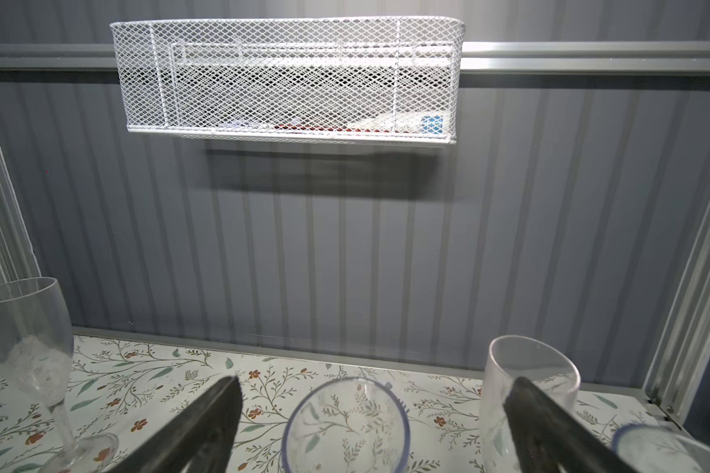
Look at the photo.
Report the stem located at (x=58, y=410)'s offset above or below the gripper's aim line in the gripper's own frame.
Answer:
Down: 209 mm
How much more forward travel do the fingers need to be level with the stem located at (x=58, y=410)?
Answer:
~129 mm
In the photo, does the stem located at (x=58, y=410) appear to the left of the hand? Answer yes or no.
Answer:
Yes
